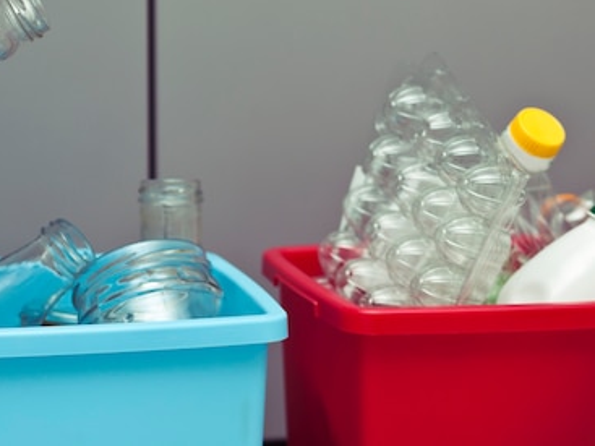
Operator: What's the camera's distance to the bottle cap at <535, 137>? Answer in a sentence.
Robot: In this image, the depth of the bottle cap at <535, 137> is roughly 129 centimetres.
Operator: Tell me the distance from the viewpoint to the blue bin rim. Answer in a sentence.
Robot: The scene depth at the blue bin rim is 114 centimetres.
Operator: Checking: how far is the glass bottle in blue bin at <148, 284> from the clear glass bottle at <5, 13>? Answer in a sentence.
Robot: The estimated distance from the clear glass bottle at <5, 13> to the glass bottle in blue bin at <148, 284> is 19 centimetres.
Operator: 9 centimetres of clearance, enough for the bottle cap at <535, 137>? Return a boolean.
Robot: true
